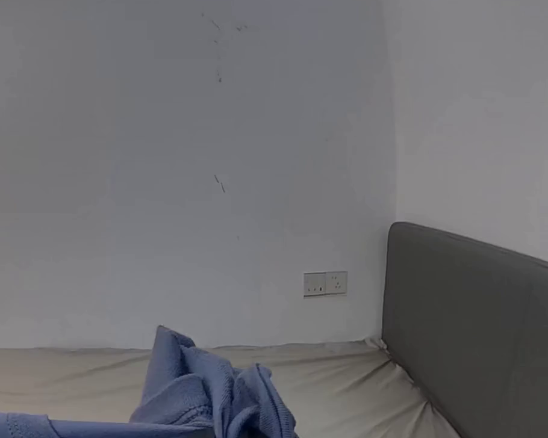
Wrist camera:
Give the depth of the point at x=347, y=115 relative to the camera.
1284 millimeters.
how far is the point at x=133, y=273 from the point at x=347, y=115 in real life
1022 millimeters.
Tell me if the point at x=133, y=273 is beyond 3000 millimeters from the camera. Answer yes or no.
No.
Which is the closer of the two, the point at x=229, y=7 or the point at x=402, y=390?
The point at x=402, y=390.
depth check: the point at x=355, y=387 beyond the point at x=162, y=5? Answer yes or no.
No.
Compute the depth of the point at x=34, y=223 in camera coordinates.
1155 millimeters.
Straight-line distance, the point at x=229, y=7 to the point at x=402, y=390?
1513 millimeters.
